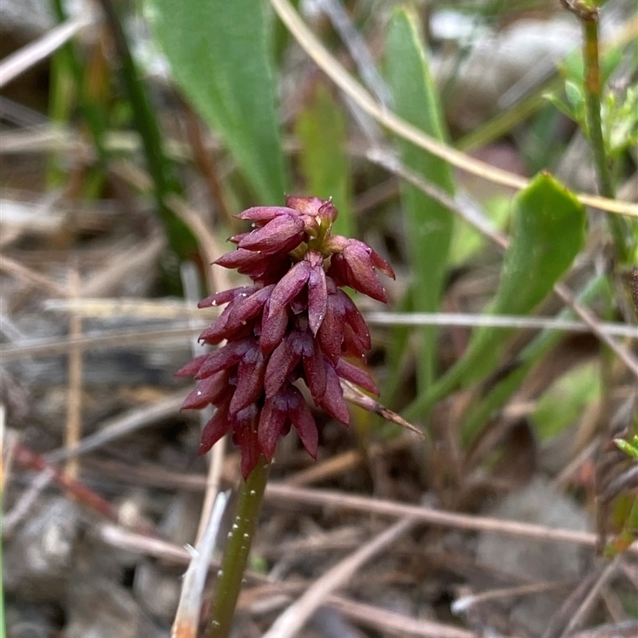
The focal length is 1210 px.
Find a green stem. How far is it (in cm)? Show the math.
Position in the image: (596, 128)
Endpoints: (584, 13), (620, 260)
Size in pixels = √((620 − 584)² + (260 − 13)²) = 250 px
Actual size ≈ 2.1 cm
Depth = focal length × actual size ÷ size in pixels = 1210 × 2.1 ÷ 250 = 10.2 cm
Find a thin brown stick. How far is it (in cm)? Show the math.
Position in the image: (74, 381)
Endpoints: (72, 477), (76, 263)
Size in pixels = √((76 − 72)² + (477 − 263)²) = 214 px
Actual size ≈ 2.5 cm
Depth = focal length × actual size ÷ size in pixels = 1210 × 2.5 ÷ 214 = 14.1 cm
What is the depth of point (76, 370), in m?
0.140
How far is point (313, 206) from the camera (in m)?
0.085
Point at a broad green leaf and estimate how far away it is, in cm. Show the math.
Position in the image: (424, 164)
Endpoints: (408, 11), (431, 381)
Size in pixels = √((431 − 408)² + (381 − 11)²) = 371 px
Actual size ≈ 3.9 cm
Depth = focal length × actual size ÷ size in pixels = 1210 × 3.9 ÷ 371 = 12.7 cm
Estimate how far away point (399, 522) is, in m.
0.125
